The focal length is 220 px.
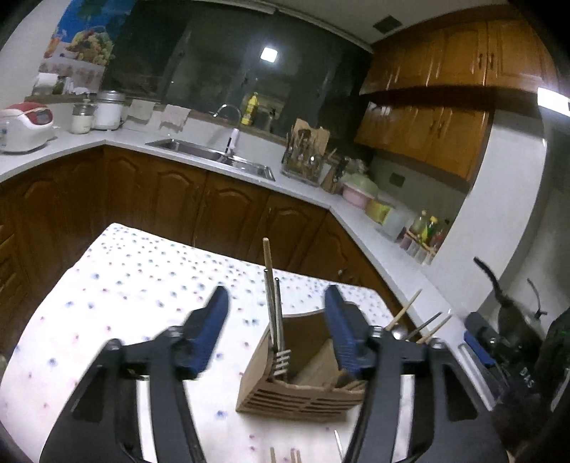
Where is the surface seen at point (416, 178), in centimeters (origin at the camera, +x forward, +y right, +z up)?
(127.7, 100.3, 39.1)

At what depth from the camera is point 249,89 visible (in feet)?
4.982

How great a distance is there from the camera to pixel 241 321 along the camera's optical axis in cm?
37.1

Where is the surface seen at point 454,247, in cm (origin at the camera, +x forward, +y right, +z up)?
(69.8, 76.0, -5.6)

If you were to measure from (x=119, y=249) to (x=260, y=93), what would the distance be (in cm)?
166.9

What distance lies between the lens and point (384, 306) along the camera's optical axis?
567 millimetres

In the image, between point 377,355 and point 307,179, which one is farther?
point 307,179

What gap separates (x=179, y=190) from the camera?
1.134 meters

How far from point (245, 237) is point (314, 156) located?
74.2cm

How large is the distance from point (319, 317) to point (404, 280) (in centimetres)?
61.8

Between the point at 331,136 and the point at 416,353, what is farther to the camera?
the point at 331,136

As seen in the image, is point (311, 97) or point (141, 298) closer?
point (141, 298)

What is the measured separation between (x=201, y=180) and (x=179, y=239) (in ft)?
1.326

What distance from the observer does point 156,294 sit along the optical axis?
0.341 m

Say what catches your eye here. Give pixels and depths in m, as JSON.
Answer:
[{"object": "dotted bench", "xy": [143, 285], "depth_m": 0.343}, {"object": "wooden holder", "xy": [303, 378], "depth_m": 0.235}]

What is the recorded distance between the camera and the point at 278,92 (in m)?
1.551

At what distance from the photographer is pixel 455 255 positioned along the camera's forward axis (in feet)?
2.236

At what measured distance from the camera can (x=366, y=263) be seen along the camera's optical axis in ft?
2.683
